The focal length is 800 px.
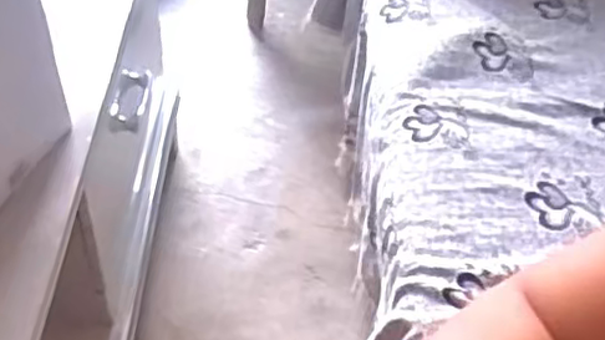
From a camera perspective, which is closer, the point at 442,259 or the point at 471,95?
the point at 442,259

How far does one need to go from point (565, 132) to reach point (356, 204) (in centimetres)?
38.2

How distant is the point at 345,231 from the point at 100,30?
1.05 metres

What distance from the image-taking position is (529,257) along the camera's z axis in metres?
0.73

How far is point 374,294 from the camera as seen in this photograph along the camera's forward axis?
1.03m

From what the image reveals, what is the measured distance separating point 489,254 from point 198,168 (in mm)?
756

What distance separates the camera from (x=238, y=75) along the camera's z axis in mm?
1581

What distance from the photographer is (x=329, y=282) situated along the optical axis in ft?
3.93

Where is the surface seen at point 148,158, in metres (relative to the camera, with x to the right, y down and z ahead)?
(-0.262, -0.019, 1.344)

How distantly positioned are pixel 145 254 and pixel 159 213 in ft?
0.38

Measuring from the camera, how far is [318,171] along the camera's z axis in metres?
1.35

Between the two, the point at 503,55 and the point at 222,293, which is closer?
the point at 503,55

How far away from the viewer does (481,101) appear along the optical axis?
2.890ft

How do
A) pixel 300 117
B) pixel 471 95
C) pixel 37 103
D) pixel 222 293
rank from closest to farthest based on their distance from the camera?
pixel 37 103 → pixel 471 95 → pixel 222 293 → pixel 300 117

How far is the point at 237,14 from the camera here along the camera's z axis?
1.73 metres

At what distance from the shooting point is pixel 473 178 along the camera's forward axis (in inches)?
31.24

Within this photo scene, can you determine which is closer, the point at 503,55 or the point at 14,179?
the point at 14,179

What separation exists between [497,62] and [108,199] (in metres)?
0.60

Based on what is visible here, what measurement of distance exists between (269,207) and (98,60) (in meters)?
1.01

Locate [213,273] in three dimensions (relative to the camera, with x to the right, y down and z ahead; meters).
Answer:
(-0.136, 0.155, 1.213)

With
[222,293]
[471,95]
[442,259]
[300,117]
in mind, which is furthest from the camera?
[300,117]

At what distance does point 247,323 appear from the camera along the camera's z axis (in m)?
1.15

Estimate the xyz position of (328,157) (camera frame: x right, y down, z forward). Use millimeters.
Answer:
(40, -22, 1363)
